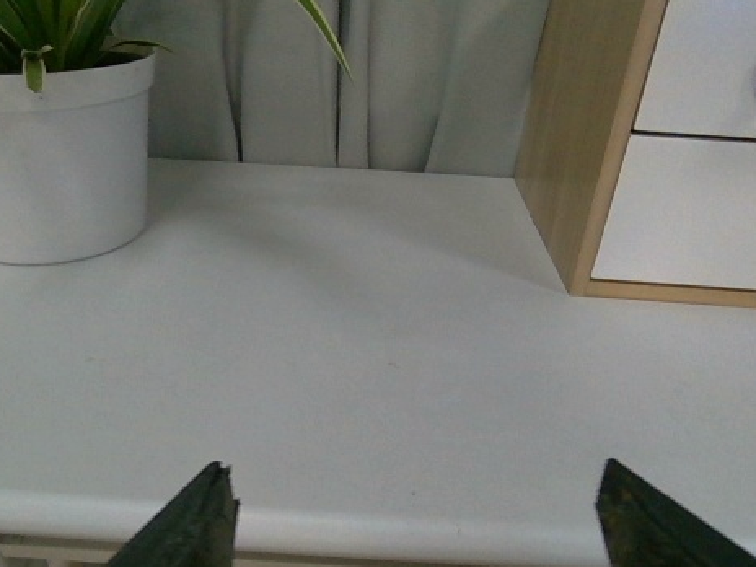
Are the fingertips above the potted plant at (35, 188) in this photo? No.
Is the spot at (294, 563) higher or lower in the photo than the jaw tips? Lower.
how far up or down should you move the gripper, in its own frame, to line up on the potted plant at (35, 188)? 2.0 in down.
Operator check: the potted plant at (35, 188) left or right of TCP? Left.
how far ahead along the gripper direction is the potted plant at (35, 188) Approx. 14.1 in.
